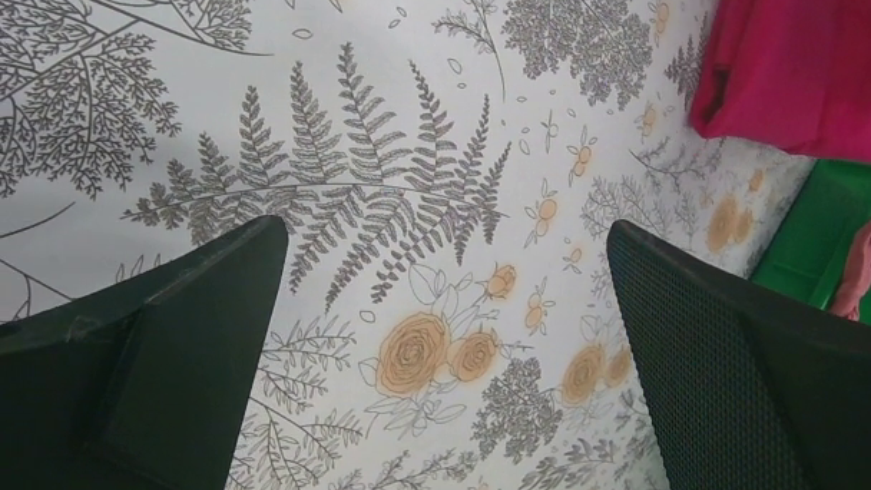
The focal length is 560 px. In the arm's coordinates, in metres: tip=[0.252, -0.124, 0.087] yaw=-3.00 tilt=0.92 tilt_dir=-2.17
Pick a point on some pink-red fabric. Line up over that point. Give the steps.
Pink-red fabric: pixel (810, 59)
Going straight down, the gripper lands at: (313, 177)
Offset right in the picture ≈ 0.343 m
Offset up in the picture ≈ 0.030 m
Picture right, in the arm's axes = (cos(yaw), sin(yaw)) = (cos(-3.00), sin(-3.00)) = (-0.990, -0.141)
Picture up, in the arm's axes = (-sin(yaw), cos(yaw)) = (0.141, -0.990)
Move = offset right · picture right + offset up · picture up = 0.343 · (-0.990, -0.141) + 0.030 · (0.141, -0.990) = (-0.335, -0.078) m
Goal = tip + move = (0.252, -0.124) + (-0.335, -0.078) = (-0.083, -0.202) m
Length of the move = √((-0.335)² + (-0.078)²) = 0.344 m
Lined up to begin with (within 0.02 m)? 0.344 ≥ 0.02, so no
